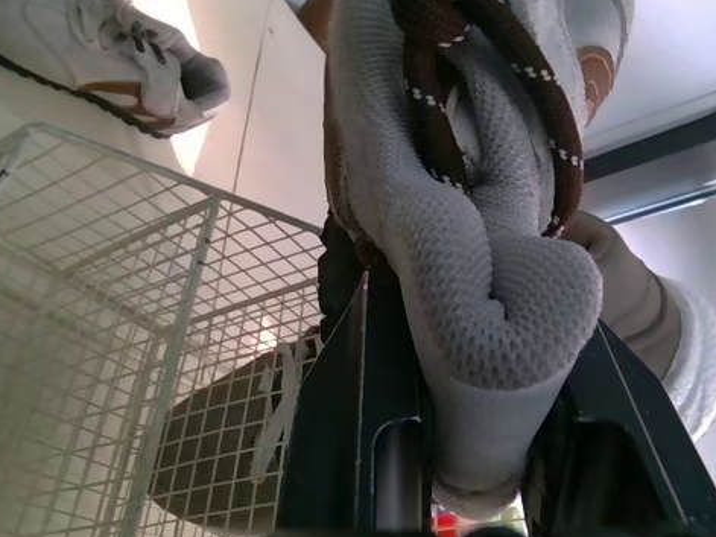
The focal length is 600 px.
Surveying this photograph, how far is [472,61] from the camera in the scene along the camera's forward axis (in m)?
0.071

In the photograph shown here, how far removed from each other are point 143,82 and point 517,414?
0.383m

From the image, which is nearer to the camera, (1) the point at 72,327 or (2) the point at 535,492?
(2) the point at 535,492

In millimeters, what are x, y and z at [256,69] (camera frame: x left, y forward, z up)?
(101, 587, 198)

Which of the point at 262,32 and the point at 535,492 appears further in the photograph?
the point at 262,32

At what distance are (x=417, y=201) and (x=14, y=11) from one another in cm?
35.5

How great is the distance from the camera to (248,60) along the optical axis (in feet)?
1.909

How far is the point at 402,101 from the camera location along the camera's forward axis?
7.1 centimetres

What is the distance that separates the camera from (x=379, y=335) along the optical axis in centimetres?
6.8

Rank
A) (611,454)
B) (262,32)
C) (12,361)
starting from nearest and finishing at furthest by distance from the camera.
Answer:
(611,454)
(12,361)
(262,32)

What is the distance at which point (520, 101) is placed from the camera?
0.072 m

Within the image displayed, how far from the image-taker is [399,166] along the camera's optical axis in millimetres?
68

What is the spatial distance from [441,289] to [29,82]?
0.386 metres

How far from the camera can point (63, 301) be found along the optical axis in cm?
33.4

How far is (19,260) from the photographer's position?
321 mm

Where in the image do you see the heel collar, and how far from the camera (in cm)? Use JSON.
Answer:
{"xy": [485, 294], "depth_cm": 6.0}

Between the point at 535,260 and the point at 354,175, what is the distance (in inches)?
1.03

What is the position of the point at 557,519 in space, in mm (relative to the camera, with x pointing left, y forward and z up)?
(-22, 64, -28)
